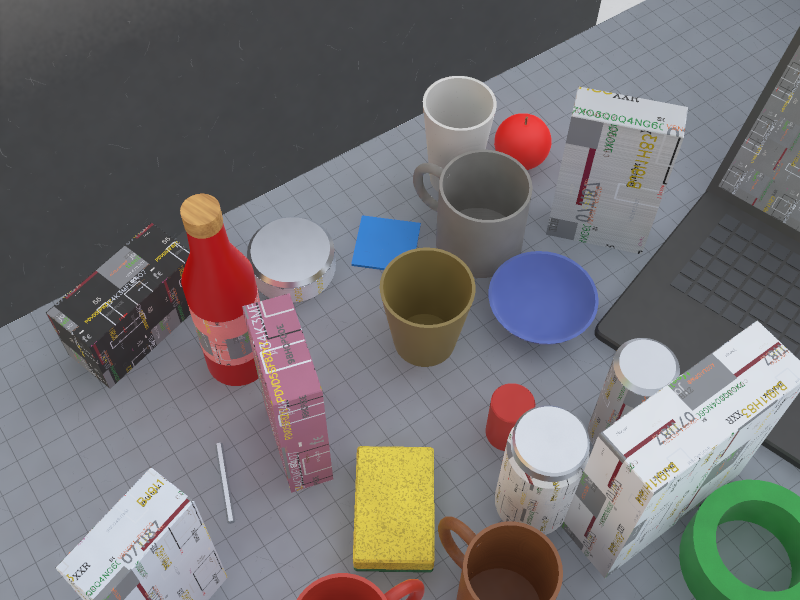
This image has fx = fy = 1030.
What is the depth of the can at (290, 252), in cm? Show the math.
Real span ≈ 8.8 cm
Edges: (279, 218), (306, 299)
Apparent span = √((306 − 279)² + (299 − 218)²) = 85 px
Distance from the camera = focal length × real span ÷ apparent span = 1030 × 8.8 ÷ 85 = 106.6 cm
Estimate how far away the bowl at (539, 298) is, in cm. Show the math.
Real span ≈ 10.3 cm
Edges: (489, 298), (597, 298)
Apparent span = 597 − 489 = 108 px
Distance from the camera = focal length × real span ÷ apparent span = 1030 × 10.3 ÷ 108 = 98.2 cm
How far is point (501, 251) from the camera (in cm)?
98.7
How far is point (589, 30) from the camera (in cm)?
120.8
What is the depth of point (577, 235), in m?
1.04
